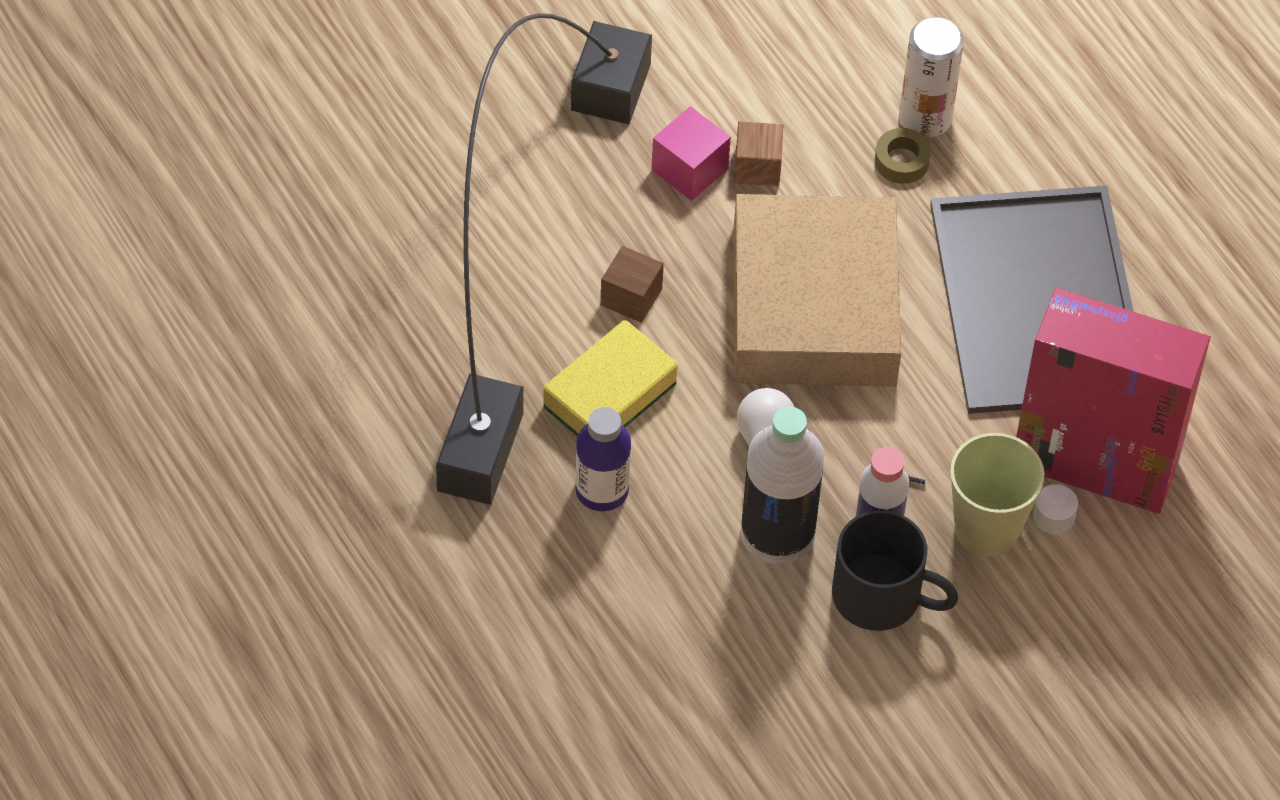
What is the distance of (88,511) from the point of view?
12.681 feet

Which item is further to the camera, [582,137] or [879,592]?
[582,137]

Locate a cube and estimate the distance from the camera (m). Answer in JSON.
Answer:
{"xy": [631, 284], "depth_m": 3.967}

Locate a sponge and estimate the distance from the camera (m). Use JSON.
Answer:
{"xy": [611, 379], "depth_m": 3.918}

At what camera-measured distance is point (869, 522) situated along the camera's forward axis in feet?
12.492

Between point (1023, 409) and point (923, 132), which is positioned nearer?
point (1023, 409)

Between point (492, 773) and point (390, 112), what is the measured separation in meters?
0.746

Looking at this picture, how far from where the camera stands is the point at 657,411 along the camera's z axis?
3.943 meters

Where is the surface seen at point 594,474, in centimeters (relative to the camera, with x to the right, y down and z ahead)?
(-4.2, 6.9, 382.8)

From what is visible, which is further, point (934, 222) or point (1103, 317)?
point (934, 222)

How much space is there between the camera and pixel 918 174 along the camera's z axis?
4090 mm

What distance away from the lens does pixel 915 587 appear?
148.88 inches

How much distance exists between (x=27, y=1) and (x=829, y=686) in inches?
43.58

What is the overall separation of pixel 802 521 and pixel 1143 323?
0.358 metres

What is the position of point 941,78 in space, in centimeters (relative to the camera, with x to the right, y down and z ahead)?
(29.3, -31.3, 404.1)

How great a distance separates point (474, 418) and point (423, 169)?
33.5 cm

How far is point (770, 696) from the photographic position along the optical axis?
3.779 metres

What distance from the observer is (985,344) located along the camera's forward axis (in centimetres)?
399.1

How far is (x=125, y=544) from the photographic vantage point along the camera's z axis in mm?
3847
